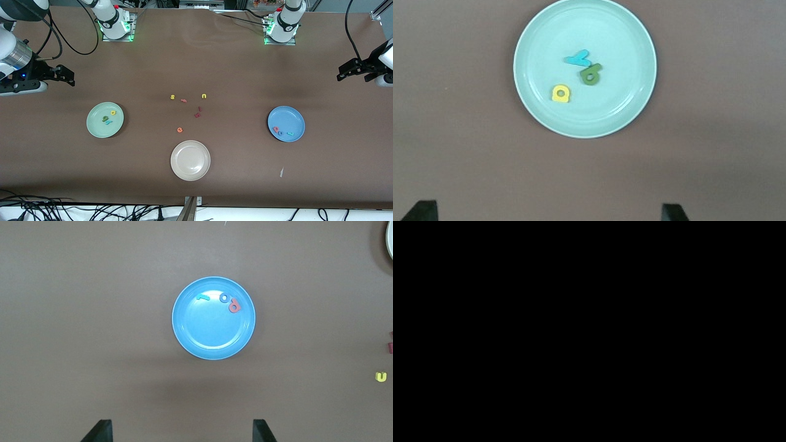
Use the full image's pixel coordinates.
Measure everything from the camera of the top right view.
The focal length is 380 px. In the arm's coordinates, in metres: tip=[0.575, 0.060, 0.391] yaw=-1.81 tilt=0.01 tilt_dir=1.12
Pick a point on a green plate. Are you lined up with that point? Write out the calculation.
Green plate: pixel (620, 46)
Where the gripper would land: (571, 84)
Gap right in the image ≈ 0.070 m
Gap up in the image ≈ 0.054 m
Image right, in the arm's axes = (cos(yaw), sin(yaw)) = (cos(-1.81), sin(-1.81)) = (-0.237, -0.972)
Image up, in the arm's axes = (-sin(yaw), cos(yaw)) = (0.972, -0.237)
Move = gap right * image right + gap up * image up = 0.070 * (-0.237, -0.972) + 0.054 * (0.972, -0.237) = (0.036, -0.081) m
New position = tip + move = (0.575, 0.060) + (0.036, -0.081) = (0.611, -0.021) m
Distance to move = sqrt(0.036^2 + (-0.081)^2) = 0.089 m
Lined up (within 0.02 m)? 0.089 >= 0.02, so no
